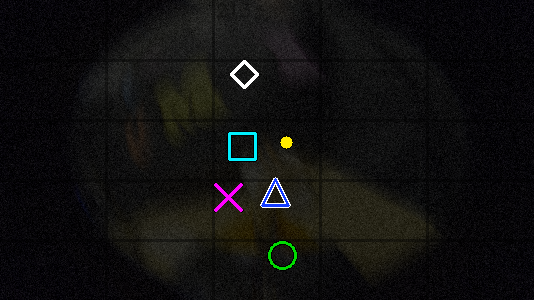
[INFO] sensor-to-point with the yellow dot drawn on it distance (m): 0.477
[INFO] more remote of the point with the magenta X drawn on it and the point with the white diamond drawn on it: point with the magenta X drawn on it
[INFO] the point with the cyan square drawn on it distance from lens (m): 0.484
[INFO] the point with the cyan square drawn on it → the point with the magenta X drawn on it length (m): 0.248
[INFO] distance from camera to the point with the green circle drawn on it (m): 0.064
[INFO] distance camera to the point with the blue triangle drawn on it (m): 0.093
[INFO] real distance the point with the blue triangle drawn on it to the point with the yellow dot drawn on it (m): 0.405
